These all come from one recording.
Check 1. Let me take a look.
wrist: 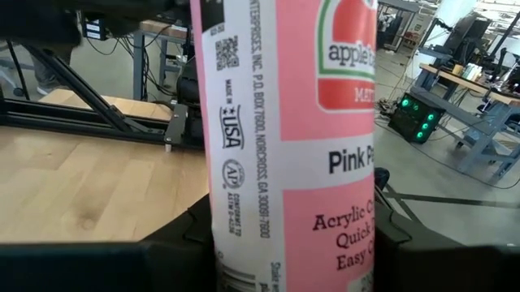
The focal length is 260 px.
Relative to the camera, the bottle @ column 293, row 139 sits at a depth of 5.4 centimetres.
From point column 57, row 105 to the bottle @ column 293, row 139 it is 64.1 centimetres.
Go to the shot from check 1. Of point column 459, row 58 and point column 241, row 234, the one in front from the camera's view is point column 241, row 234.
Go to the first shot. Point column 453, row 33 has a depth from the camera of 337.8 centimetres.
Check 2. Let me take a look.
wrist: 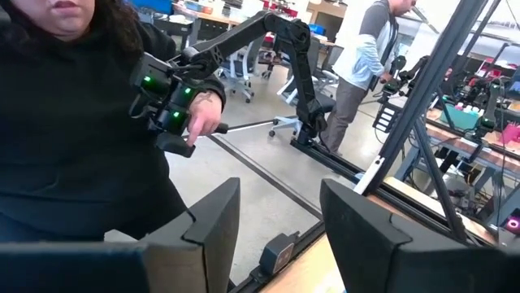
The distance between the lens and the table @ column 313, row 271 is 44.5 centimetres.
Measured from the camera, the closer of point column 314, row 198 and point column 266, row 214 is point column 266, row 214.
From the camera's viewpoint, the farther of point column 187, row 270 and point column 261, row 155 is point column 261, row 155.
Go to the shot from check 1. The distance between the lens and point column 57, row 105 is 53.3 centimetres.
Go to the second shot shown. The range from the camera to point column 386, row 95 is 192.3 centimetres.
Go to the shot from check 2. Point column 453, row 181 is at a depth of 259.8 centimetres.
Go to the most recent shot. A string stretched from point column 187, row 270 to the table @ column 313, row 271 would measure 45.3 centimetres.
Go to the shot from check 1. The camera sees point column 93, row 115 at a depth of 53.5 centimetres.
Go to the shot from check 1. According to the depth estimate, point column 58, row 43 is 19.3 centimetres from the camera.
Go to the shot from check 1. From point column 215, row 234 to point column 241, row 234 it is 0.9 centimetres.
